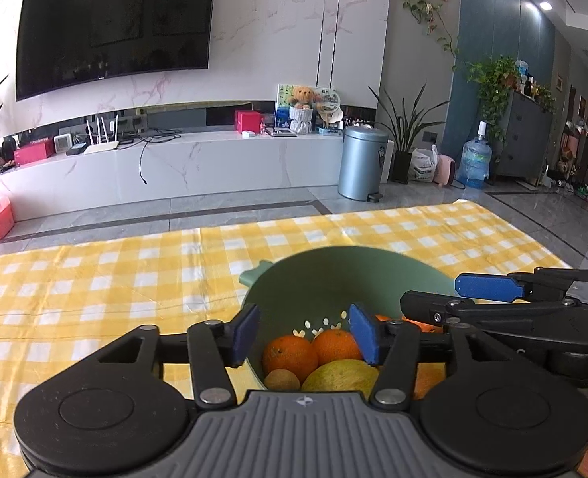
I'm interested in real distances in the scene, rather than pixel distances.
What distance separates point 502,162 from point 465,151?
1.854 ft

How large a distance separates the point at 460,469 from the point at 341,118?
6.484ft

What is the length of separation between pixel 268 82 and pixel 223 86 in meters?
0.275

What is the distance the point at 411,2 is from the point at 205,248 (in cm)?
235.9

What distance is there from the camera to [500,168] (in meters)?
2.320

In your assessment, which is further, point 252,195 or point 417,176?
point 417,176

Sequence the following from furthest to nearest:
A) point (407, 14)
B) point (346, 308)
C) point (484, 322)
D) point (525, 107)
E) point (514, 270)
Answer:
point (525, 107), point (407, 14), point (514, 270), point (346, 308), point (484, 322)

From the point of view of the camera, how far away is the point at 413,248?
0.452 meters

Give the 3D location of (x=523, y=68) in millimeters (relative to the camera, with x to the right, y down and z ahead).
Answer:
(2392, -1796, 2020)

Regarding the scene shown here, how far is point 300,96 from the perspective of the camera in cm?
167.5

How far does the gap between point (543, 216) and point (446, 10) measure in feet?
6.344

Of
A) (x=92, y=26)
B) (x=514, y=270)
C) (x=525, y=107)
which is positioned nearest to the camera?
(x=514, y=270)

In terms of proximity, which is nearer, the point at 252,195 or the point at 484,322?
the point at 484,322

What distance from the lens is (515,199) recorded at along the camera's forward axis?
214.8 cm

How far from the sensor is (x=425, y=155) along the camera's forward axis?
6.684ft

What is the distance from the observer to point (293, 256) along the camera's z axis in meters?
0.264

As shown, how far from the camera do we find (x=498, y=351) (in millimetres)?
70

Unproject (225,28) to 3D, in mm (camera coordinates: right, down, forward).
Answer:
(-405, -1210, 1369)

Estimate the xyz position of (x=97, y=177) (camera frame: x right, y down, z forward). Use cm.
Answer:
(-104.9, -32.6, 130.8)

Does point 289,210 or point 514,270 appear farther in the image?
point 289,210

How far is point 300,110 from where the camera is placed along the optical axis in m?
1.669

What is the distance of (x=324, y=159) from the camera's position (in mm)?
1741

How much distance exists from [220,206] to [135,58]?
3.212ft
